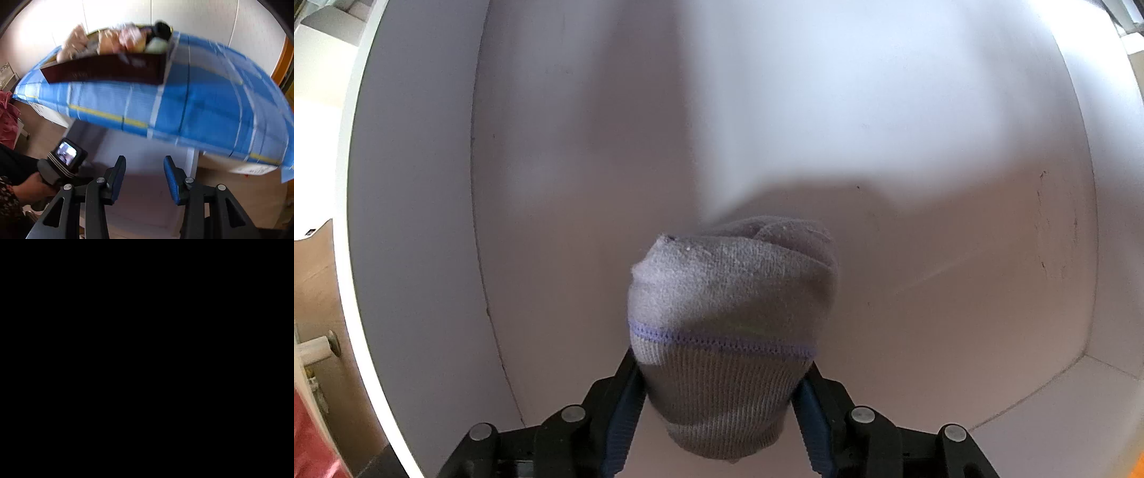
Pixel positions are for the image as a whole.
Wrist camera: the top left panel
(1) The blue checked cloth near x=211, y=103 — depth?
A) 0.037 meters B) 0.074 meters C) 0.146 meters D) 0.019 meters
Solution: C
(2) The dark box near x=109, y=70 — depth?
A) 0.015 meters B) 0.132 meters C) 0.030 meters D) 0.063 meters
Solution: B
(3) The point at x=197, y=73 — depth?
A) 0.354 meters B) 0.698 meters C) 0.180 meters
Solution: C
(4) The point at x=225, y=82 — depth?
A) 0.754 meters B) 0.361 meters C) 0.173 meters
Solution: C
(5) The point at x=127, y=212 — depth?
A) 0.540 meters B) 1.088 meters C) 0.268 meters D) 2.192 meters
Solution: C
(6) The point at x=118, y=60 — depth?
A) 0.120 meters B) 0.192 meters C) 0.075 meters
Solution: A
